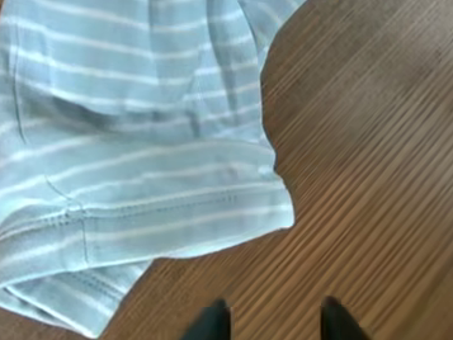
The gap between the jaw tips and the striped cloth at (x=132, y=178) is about 0.083 metres.
